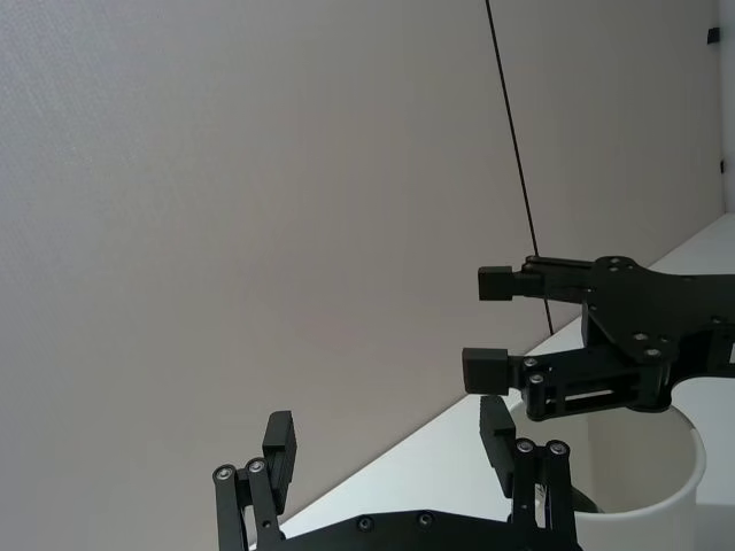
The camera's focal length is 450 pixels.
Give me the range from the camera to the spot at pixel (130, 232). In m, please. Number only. 0.291
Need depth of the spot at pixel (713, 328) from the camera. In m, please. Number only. 0.172
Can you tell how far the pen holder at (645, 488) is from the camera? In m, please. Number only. 0.226
